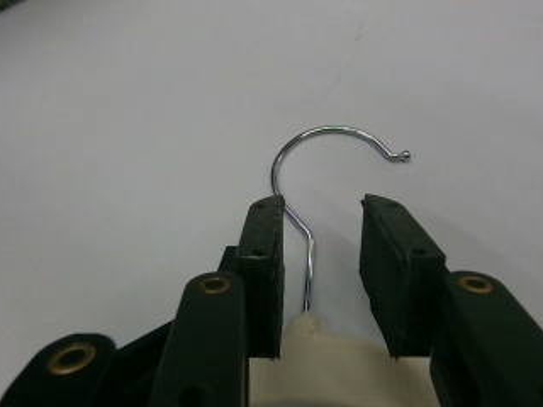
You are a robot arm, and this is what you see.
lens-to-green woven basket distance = not in this picture
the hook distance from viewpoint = 12 centimeters
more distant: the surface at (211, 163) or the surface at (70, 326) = the surface at (211, 163)
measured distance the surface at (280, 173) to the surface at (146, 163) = 6 centimeters
